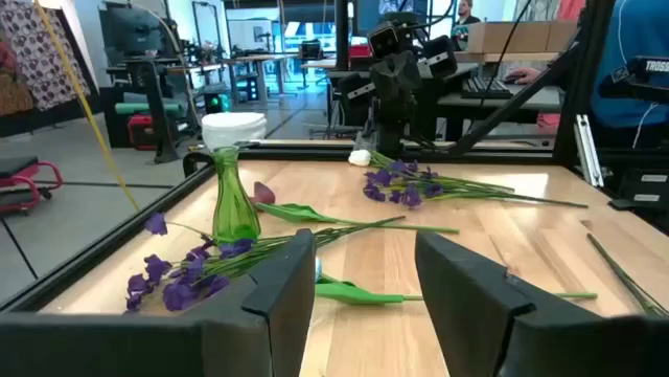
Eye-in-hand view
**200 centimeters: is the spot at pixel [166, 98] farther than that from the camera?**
yes

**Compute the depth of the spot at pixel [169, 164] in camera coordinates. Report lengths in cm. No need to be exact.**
~353 centimeters

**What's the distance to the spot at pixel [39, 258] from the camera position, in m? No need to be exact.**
~1.98 meters

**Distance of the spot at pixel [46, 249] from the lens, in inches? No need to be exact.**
~81 inches

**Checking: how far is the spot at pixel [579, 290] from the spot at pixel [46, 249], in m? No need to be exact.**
~2.68 meters

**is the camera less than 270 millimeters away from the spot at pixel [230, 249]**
no

